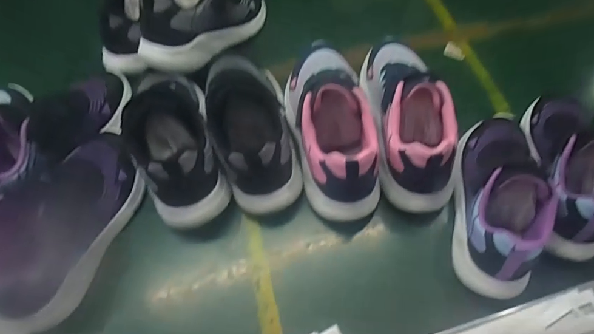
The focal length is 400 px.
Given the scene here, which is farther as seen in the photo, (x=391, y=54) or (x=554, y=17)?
(x=554, y=17)

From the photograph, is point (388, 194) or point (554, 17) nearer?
point (388, 194)

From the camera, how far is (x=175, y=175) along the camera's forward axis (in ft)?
1.259

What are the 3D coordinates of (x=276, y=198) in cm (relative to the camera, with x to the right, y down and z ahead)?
(-2.1, 3.3, 42.0)

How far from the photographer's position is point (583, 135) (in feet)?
1.227

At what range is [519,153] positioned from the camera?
38.1cm

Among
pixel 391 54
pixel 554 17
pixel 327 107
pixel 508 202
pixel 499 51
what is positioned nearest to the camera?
pixel 508 202

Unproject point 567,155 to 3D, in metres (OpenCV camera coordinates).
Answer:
(0.266, -0.011, 0.368)

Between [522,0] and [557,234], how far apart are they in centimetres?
57.3

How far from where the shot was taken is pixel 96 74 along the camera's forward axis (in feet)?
1.694

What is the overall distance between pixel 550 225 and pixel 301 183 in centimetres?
24.7

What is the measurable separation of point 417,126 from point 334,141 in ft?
0.306

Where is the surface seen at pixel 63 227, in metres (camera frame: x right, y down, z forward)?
(-0.226, 0.059, 0.409)

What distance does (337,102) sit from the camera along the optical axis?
417 millimetres

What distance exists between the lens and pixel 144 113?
0.417 meters

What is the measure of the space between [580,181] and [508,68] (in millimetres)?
435

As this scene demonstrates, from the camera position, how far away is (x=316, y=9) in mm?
952

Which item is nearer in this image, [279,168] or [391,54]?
[279,168]

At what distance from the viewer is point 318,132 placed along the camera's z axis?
444 mm

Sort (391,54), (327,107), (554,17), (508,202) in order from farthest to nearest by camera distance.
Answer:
(554,17), (391,54), (327,107), (508,202)

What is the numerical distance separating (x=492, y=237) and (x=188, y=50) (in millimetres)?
407

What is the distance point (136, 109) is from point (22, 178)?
13.5cm

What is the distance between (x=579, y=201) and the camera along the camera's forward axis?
0.349m
